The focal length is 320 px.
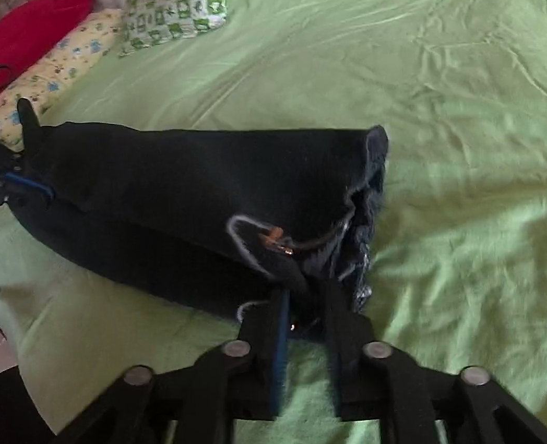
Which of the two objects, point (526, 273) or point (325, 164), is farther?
point (325, 164)

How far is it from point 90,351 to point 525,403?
0.212m

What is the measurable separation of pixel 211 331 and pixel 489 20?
0.414 meters

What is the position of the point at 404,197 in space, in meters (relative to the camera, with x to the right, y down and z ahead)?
(0.067, -0.012, 0.155)

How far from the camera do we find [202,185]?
0.518ft

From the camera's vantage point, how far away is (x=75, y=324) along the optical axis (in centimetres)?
17.6

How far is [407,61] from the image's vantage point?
9.77 inches

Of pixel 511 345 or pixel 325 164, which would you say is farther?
pixel 325 164

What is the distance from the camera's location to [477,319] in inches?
3.97

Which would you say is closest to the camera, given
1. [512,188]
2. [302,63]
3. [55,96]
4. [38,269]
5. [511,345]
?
[511,345]

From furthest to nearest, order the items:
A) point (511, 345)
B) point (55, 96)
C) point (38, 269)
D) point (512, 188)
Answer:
point (55, 96), point (38, 269), point (512, 188), point (511, 345)

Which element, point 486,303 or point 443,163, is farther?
point 443,163

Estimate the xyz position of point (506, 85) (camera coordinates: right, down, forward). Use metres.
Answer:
(0.178, -0.104, 0.183)

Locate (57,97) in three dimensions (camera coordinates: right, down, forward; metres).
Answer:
(-0.581, -0.314, 0.660)

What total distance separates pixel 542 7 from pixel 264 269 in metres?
0.470

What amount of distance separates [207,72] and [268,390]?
455 mm

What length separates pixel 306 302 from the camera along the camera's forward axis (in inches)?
4.60

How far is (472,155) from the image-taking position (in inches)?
6.20

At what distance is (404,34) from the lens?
0.947 ft

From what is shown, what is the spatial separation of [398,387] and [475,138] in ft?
0.552

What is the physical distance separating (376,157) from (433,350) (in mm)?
97

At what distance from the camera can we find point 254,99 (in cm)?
29.5

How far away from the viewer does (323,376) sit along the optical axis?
111 millimetres
